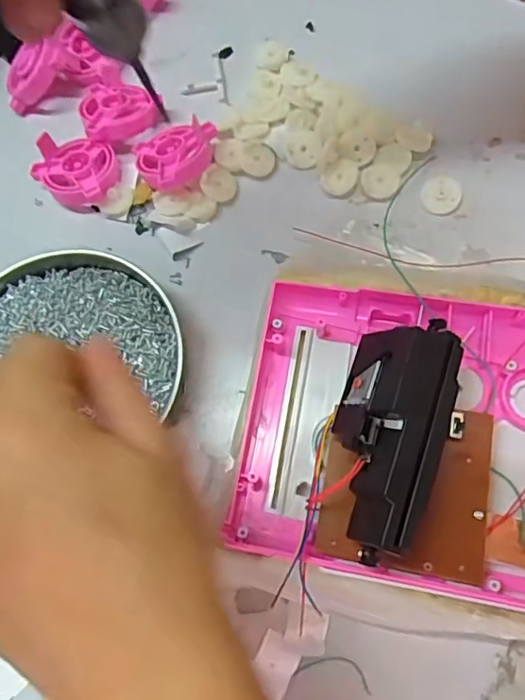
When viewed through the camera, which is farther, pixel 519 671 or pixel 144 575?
pixel 519 671

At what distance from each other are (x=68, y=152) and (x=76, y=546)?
284mm

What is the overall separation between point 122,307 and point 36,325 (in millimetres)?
47

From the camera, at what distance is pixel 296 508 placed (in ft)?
0.848

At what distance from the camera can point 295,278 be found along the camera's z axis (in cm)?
29.0

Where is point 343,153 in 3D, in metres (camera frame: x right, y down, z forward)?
(0.051, -0.123, 0.344)

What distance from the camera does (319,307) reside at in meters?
0.283

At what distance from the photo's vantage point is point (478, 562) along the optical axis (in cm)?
23.7

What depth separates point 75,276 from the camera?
1.058 feet

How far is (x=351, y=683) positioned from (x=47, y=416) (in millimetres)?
200

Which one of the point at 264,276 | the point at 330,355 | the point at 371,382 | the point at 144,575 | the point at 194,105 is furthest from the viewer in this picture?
the point at 194,105

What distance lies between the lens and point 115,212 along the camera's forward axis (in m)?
0.350

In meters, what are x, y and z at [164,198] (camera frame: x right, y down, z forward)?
(-0.061, -0.095, 0.346)

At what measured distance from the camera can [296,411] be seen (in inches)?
10.98

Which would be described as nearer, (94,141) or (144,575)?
(144,575)

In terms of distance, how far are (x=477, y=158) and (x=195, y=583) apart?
30.8 centimetres

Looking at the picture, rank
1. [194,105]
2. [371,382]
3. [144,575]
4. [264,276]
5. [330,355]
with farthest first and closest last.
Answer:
[194,105] > [264,276] > [330,355] > [371,382] > [144,575]

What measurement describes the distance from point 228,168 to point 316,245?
0.078 meters

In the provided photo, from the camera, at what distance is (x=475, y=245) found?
329mm

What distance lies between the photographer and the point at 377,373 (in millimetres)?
242

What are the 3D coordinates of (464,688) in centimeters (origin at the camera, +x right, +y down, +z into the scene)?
(9.4, 15.8, 25.6)

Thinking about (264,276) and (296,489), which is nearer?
(296,489)

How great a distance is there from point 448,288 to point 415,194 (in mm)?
87
